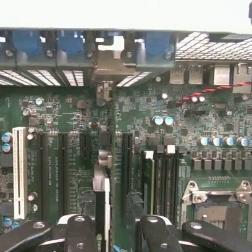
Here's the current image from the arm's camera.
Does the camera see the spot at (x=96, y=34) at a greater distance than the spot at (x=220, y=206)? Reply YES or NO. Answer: NO
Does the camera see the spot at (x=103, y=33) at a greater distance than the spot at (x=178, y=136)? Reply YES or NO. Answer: NO
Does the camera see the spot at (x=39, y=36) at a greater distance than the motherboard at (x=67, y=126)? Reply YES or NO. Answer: NO
